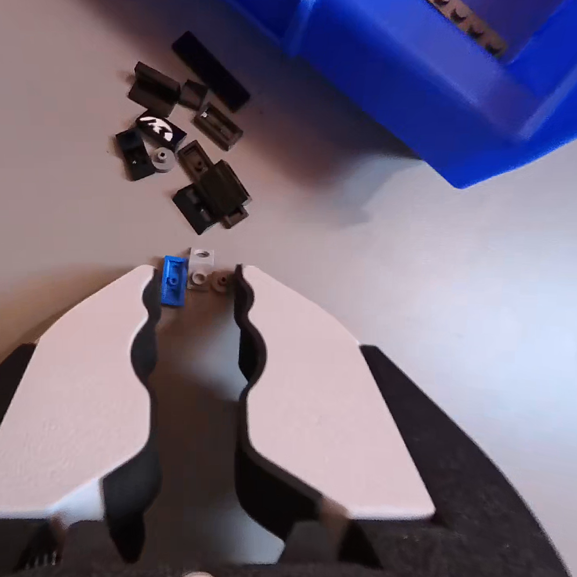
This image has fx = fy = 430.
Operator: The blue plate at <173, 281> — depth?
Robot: 14.0 cm.
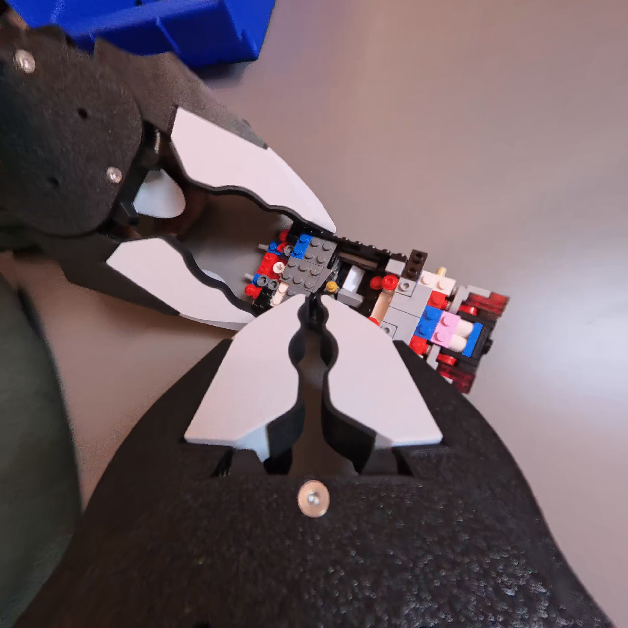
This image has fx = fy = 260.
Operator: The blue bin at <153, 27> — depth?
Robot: 20.1 cm.
